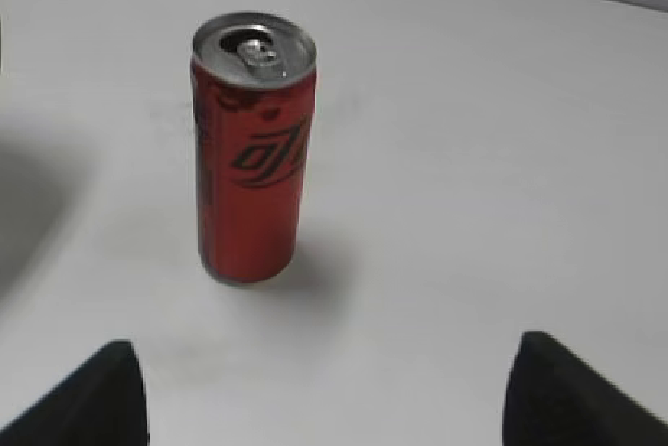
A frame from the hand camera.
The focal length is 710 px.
Input: Teleop here, how wide is the can so I can set the jaws in millimeters?
Output: My estimate is 50 millimeters.
Input: In this picture, how far from the camera is the can in millimeters?
Output: About 292 millimeters.
